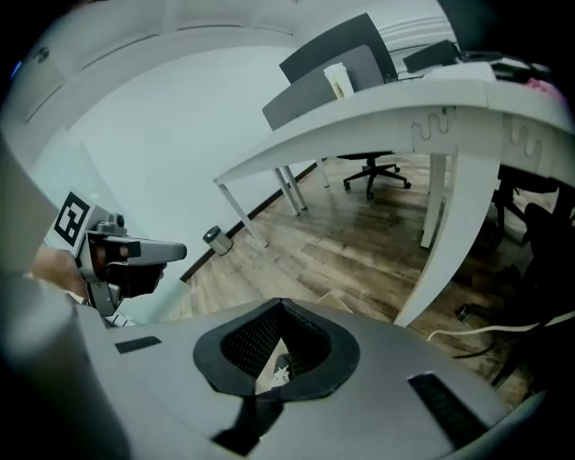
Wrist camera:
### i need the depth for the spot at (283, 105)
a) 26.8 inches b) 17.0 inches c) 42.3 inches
a

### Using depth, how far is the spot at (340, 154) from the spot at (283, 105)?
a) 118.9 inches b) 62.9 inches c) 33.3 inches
c

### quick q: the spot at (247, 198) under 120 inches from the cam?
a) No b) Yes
b

